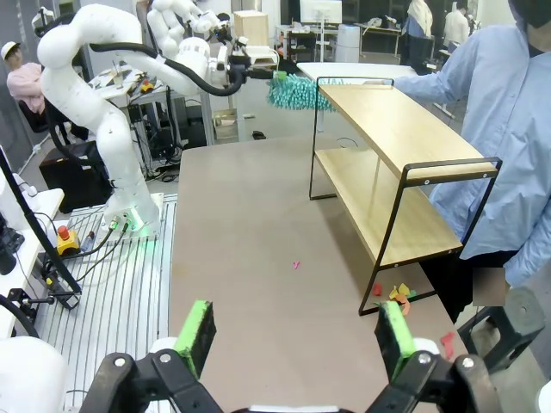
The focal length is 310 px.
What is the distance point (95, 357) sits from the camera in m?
0.66

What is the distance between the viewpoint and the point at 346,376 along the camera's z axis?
0.51 metres

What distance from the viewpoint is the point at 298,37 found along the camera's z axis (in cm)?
462.3

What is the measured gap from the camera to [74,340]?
27.11 inches

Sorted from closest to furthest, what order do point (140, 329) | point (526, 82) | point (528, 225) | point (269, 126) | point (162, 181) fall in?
1. point (526, 82)
2. point (528, 225)
3. point (140, 329)
4. point (162, 181)
5. point (269, 126)

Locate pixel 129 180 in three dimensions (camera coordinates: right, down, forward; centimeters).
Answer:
(-46.2, -10.6, 91.0)

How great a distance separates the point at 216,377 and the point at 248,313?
0.506 ft

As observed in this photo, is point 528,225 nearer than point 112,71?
Yes

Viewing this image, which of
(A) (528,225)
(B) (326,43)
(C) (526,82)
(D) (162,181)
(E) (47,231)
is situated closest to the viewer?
(C) (526,82)

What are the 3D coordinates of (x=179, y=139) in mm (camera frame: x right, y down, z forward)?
(-794, -614, 2455)

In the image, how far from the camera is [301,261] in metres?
0.73

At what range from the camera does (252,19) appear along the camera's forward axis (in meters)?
2.12

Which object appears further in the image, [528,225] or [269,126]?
[269,126]

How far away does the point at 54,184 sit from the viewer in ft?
6.70

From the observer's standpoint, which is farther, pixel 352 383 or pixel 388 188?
pixel 388 188

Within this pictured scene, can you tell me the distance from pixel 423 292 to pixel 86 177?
2335 millimetres

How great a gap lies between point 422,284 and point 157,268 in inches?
29.22

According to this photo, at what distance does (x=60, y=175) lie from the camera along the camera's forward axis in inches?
78.83

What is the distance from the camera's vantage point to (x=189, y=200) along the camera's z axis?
0.92 meters

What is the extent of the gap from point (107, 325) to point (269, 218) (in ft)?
1.80

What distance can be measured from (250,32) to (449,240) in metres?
2.29

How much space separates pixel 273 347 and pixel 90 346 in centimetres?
51.6

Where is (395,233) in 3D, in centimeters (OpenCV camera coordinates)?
(23.1, 3.8, 56.3)
